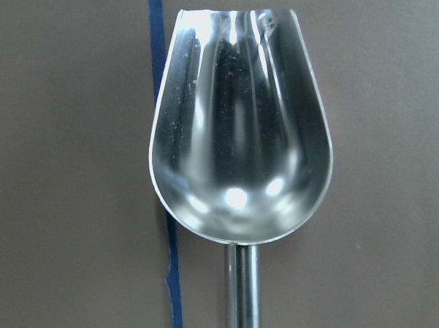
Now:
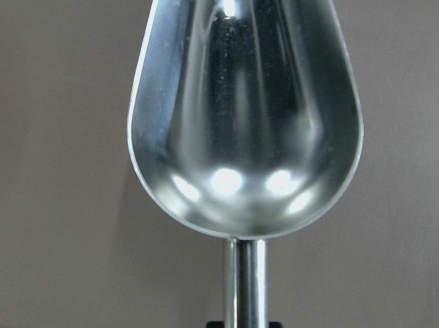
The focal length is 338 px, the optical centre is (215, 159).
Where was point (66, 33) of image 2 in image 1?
out of view
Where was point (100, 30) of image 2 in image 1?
out of view
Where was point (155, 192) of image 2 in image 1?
moved
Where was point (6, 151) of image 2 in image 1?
out of view
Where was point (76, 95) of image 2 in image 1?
out of view
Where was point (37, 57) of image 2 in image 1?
out of view
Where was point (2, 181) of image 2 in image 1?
out of view
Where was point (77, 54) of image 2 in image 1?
out of view
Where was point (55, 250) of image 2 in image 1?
out of view
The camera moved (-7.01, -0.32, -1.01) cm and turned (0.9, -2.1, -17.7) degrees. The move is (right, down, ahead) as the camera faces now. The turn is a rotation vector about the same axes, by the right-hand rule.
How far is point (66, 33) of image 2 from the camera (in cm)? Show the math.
In image 1: out of view, so can't triangulate
Depth by eye ≈ 24.6 cm
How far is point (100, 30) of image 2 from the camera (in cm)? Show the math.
In image 1: out of view, so can't triangulate
Depth by eye ≈ 24.5 cm
